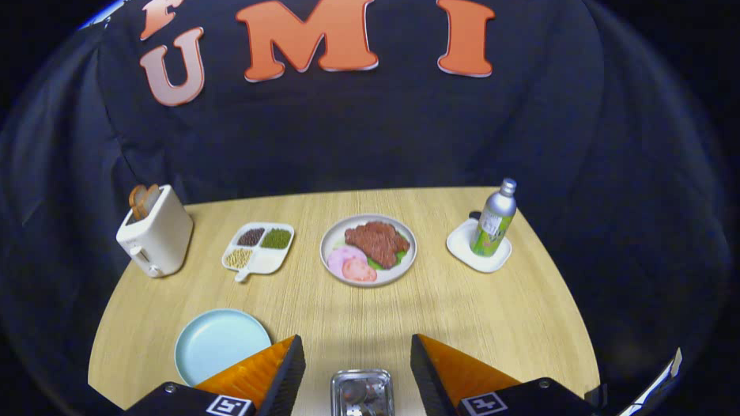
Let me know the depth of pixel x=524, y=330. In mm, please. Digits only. 366
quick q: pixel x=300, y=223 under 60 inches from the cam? yep
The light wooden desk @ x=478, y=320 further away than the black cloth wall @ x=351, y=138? nope
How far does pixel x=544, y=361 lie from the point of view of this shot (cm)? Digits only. 30.0
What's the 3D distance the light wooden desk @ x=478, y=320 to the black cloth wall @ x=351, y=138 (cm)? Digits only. 62.7
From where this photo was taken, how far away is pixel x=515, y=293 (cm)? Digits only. 44.1
